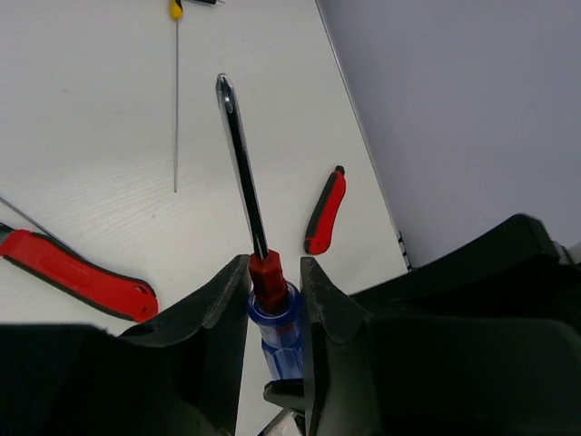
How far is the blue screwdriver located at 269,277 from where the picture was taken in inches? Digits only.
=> 4.9
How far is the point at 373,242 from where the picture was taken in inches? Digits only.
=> 23.5
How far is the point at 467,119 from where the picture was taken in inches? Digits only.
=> 20.9
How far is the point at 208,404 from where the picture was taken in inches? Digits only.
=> 3.0
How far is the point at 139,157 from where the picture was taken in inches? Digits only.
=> 14.3
